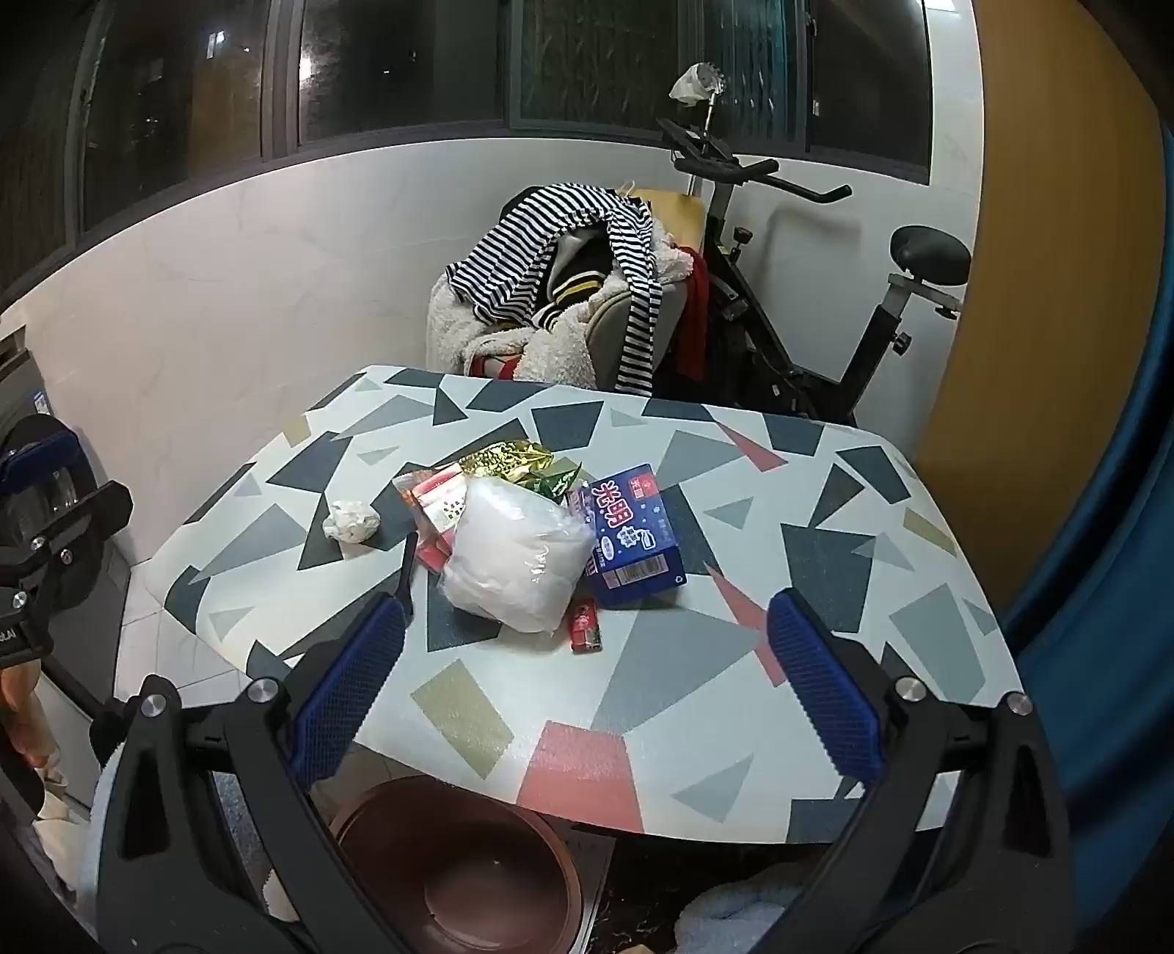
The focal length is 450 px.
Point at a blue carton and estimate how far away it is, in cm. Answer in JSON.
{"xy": [635, 540], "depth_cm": 36.3}
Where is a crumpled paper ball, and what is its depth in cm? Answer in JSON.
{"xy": [351, 519], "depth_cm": 40.2}
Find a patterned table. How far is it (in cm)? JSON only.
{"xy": [661, 734], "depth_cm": 27.6}
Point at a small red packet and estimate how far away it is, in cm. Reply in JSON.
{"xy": [588, 624], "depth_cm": 34.7}
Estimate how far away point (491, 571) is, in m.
0.323
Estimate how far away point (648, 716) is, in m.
0.288
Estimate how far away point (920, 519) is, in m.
0.454
